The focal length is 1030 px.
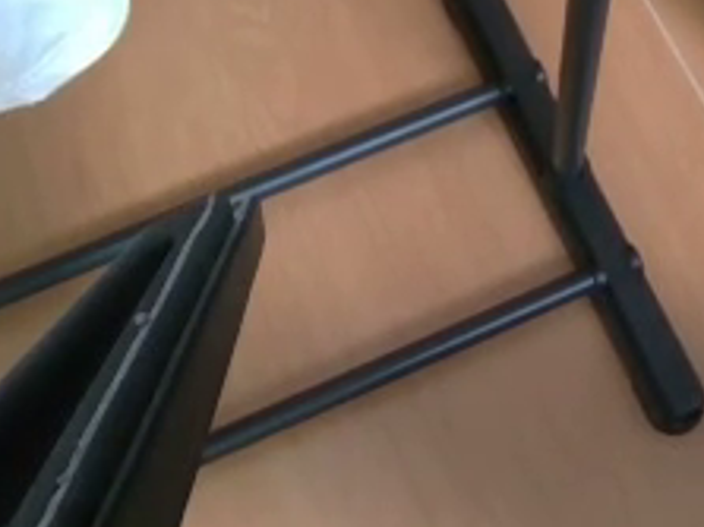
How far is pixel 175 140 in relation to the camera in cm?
84.9

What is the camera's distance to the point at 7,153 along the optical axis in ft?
2.834

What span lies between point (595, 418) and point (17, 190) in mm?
471

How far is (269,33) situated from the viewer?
86.8cm

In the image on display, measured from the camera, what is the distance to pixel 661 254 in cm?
76.0

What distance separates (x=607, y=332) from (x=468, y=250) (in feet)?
0.400

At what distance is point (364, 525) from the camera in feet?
2.407

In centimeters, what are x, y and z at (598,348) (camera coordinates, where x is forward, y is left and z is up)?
(74.4, -18.1, -6.2)

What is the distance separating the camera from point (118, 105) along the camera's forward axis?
864 millimetres

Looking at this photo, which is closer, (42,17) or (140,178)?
(42,17)

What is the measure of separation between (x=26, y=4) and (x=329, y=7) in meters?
0.462

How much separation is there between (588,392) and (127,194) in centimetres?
38.2

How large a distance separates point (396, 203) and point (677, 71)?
0.821 feet

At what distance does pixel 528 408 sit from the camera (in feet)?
2.428

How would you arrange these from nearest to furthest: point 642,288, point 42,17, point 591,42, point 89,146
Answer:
point 42,17 < point 591,42 < point 642,288 < point 89,146

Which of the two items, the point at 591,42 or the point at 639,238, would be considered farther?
the point at 639,238

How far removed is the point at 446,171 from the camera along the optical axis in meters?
0.805

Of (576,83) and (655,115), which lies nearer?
(576,83)

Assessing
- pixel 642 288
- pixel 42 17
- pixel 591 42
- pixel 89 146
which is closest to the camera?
pixel 42 17

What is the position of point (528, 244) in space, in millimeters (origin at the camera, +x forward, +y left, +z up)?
(777, -135, 15)

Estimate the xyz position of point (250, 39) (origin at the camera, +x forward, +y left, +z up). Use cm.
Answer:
(86.8, 7.7, 18.1)

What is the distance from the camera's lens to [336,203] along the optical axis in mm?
810

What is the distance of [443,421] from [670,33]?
1.199 ft
